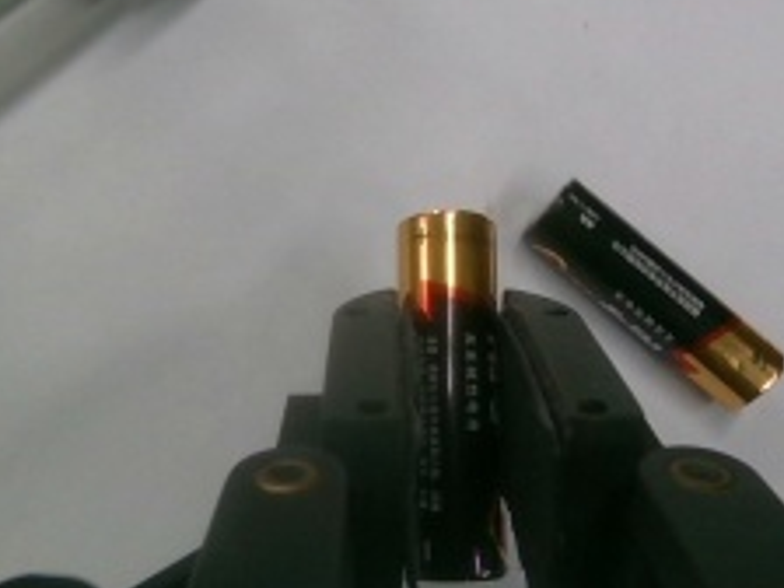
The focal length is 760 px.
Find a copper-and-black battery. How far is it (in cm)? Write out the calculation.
Pixel: (582, 236)
Opposite edges: (549, 210), (763, 391)
Size in pixels = sqrt((763 - 549)**2 + (391 - 210)**2) = 280 px
Real size ~ 4.9 cm
Distance from the camera = focal length * real size / size in pixels = 760 * 4.9 / 280 = 13.3 cm
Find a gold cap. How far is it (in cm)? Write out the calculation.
Pixel: (446, 236)
Opposite edges: (400, 257), (495, 257)
Size in pixels = 495 - 400 = 95 px
Real size ~ 1.3 cm
Distance from the camera = focal length * real size / size in pixels = 760 * 1.3 / 95 = 10.4 cm
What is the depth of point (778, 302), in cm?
15.4
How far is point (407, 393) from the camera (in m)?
0.08
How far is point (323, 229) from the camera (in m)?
0.13
